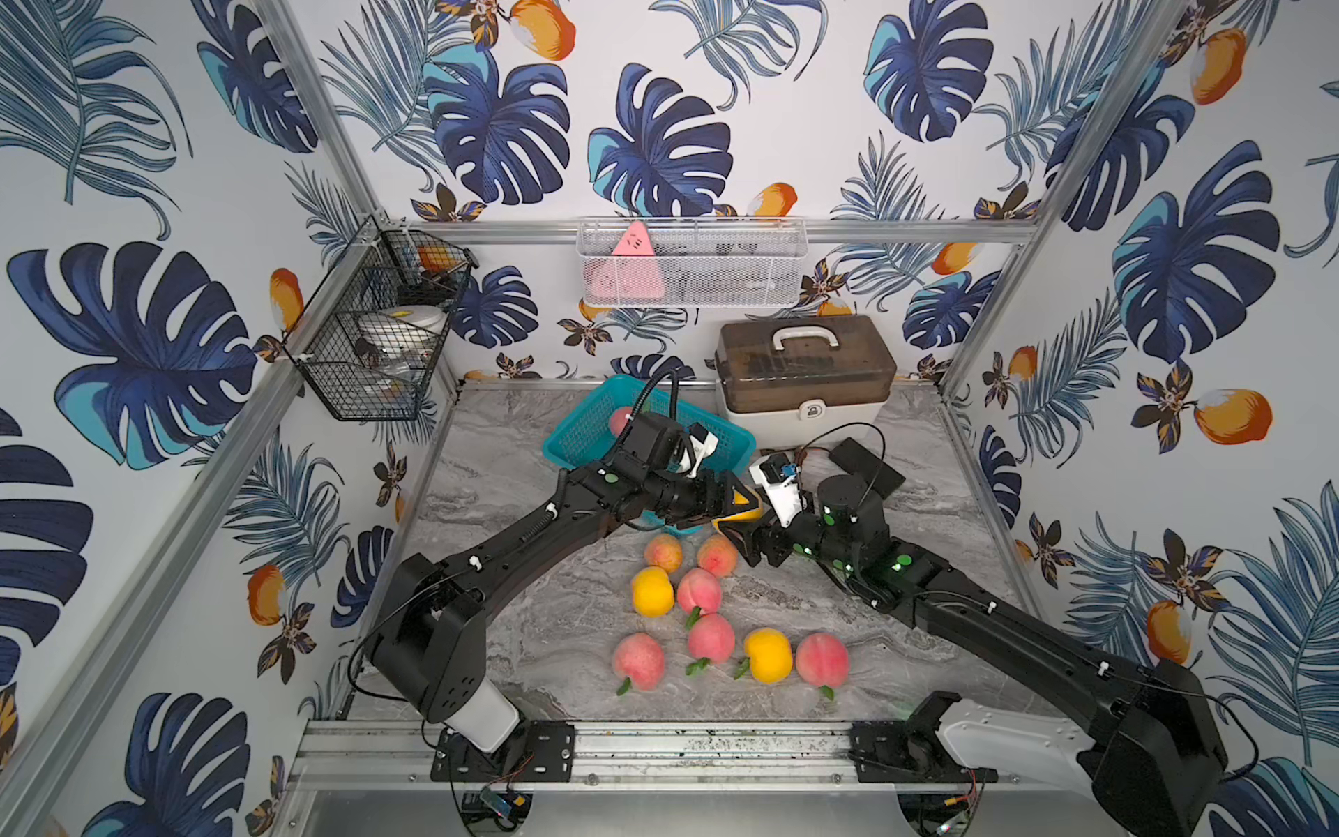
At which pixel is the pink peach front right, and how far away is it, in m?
(823, 662), 0.780 m
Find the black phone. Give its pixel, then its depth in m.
(851, 455), 1.090 m
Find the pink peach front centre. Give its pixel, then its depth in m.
(710, 637), 0.806 m
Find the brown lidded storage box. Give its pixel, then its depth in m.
(806, 381), 0.963 m
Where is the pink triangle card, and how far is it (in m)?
(626, 282), 0.904 m
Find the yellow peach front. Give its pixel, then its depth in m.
(770, 653), 0.802 m
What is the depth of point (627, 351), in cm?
121.6
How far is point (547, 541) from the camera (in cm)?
52.5
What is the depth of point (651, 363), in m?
1.24
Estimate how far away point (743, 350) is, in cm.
101.1
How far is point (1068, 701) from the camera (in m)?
0.45
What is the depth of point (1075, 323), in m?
0.88
